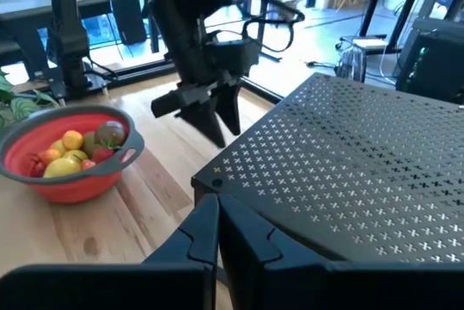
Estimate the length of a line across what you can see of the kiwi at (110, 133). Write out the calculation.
Real span ≈ 4.7 cm
Opposite edges: (97, 130), (127, 137)
Apparent span = √((127 - 97)² + (137 - 130)²) = 31 px
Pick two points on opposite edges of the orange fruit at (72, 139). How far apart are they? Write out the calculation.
Real span ≈ 3.3 cm
Opposite edges: (62, 139), (83, 139)
Apparent span = 83 - 62 = 21 px
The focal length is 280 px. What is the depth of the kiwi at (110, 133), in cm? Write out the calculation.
Depth = focal length × real span / apparent span = 280 × 4.7 / 31 = 42.5 cm
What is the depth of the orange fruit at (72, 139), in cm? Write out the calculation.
Depth = focal length × real span / apparent span = 280 × 3.3 / 21 = 44.0 cm
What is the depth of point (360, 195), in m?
0.239
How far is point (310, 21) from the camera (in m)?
4.330
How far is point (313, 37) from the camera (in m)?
3.755
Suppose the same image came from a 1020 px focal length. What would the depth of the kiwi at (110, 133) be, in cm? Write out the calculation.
Depth = focal length × real span / apparent span = 1020 × 4.7 / 31 = 154.6 cm
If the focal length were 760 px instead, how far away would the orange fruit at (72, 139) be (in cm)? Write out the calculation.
Depth = focal length × real span / apparent span = 760 × 3.3 / 21 = 119.4 cm
